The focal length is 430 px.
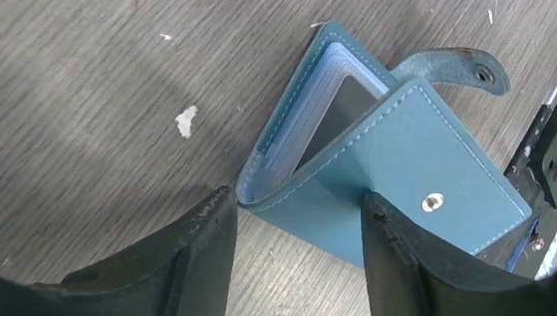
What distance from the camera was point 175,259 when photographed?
85 millimetres

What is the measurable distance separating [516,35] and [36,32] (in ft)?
0.827

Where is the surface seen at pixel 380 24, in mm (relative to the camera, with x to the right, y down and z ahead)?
(44, -58, 183)

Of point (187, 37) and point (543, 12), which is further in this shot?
point (543, 12)

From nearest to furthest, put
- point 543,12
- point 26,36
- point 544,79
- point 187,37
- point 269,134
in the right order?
point 26,36 → point 187,37 → point 269,134 → point 543,12 → point 544,79

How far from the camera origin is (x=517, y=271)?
1.019ft

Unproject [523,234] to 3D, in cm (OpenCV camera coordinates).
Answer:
(18.3, 5.7, 31.1)

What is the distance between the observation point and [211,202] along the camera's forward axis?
0.126 meters

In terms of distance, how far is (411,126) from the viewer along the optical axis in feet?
0.438

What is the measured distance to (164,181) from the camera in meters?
0.143

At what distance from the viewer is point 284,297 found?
186 mm

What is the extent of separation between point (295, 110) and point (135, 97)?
5.7 cm

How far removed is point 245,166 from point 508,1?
0.625ft

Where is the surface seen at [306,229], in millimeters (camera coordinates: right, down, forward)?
(10, 25, 154)

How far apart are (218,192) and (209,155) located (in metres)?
0.020

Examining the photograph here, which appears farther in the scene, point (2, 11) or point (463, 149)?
point (463, 149)

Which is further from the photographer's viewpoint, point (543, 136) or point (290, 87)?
point (543, 136)

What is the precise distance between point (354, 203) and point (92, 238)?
85 millimetres

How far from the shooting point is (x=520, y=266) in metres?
0.313

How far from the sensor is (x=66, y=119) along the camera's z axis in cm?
12.2

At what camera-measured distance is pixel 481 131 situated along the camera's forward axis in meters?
0.250

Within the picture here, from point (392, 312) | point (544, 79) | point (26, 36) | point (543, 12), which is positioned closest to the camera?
point (392, 312)

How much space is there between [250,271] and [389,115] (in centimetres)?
8.5
